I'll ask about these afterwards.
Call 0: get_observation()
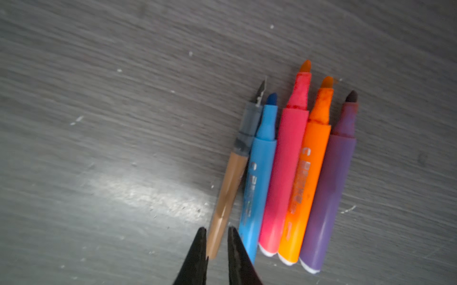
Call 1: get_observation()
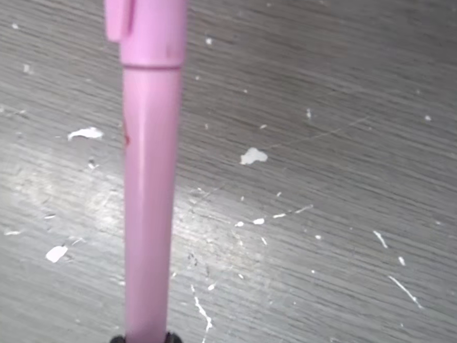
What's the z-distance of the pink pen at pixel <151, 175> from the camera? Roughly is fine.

70 mm

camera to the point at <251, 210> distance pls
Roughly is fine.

163 mm

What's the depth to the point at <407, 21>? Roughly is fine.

147 mm

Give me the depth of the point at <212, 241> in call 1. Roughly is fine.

165 mm

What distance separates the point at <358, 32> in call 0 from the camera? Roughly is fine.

98 mm

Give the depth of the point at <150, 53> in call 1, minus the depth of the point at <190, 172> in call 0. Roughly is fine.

-53 mm

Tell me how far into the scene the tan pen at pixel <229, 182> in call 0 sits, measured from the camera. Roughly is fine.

106 mm

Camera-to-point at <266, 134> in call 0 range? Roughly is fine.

99 mm

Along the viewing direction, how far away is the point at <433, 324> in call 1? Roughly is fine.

183 mm

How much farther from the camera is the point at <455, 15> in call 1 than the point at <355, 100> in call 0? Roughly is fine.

49 mm

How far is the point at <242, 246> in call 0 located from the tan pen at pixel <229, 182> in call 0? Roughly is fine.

36 mm

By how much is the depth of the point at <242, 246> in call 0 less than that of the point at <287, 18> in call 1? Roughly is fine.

64 mm

